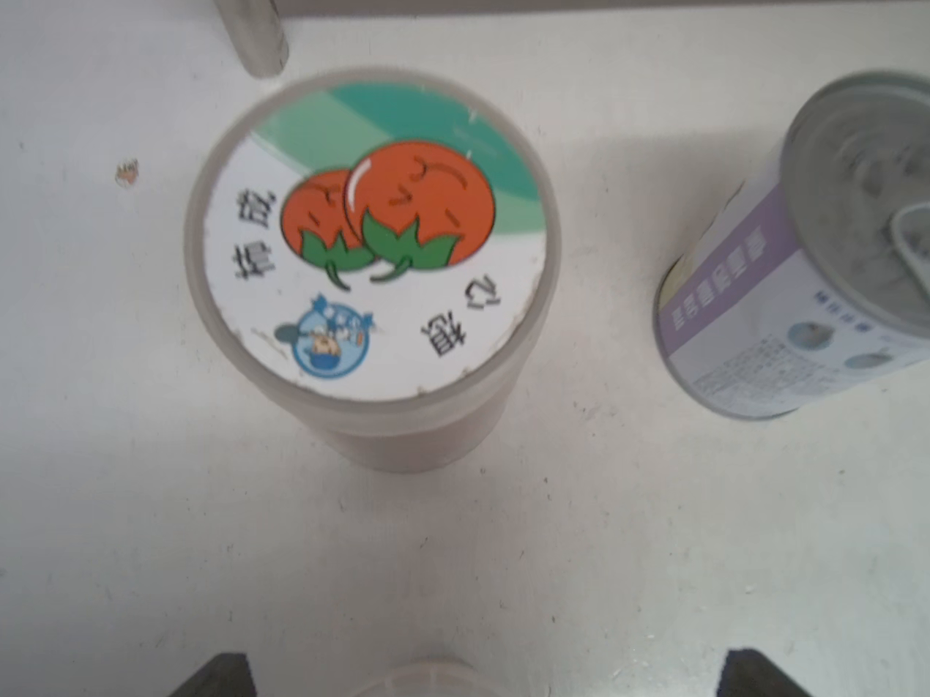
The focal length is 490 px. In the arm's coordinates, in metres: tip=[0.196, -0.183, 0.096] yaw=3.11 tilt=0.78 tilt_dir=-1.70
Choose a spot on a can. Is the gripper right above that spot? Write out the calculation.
Can: pixel (876, 254)
Going straight down, the gripper lands at: (439, 611)
Offset right in the image ≈ 0.108 m
Offset up in the image ≈ 0.086 m
Image right, in the arm's axes = (cos(yaw), sin(yaw)) = (cos(3.11), sin(3.11)) = (-1.000, 0.032)
Image up, in the arm's axes = (-sin(yaw), cos(yaw)) = (-0.032, -1.000)
Move = offset right × image right + offset up × image up = 0.108 × (-1.000, 0.032) + 0.086 × (-0.032, -1.000) = (-0.111, -0.083) m
New position = tip + move = (0.196, -0.183) + (-0.111, -0.083) = (0.085, -0.266) m
Distance to move = √((-0.111)² + (-0.083)²) = 0.139 m
Lined up (within 0.02 m)? 0.139 ≥ 0.02, so no
